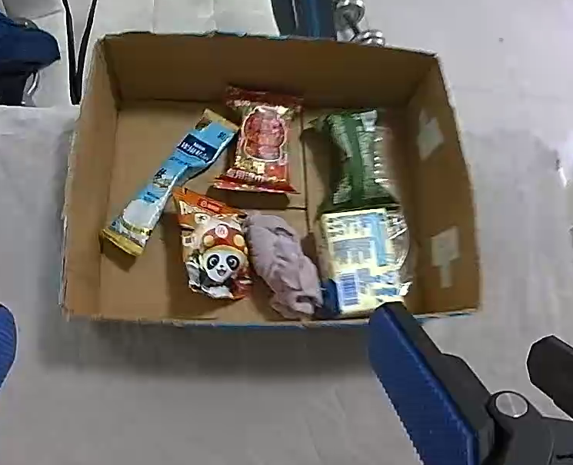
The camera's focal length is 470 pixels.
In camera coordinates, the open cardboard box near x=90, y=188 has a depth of 0.380 m.
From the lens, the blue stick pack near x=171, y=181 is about 0.428 m away.
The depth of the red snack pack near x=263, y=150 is 0.459 m.
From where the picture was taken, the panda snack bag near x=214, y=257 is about 0.404 m away.
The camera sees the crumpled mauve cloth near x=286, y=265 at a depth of 0.402 m.
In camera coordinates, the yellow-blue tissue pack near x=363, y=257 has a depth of 0.417 m.
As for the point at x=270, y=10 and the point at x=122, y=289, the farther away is the point at x=270, y=10.
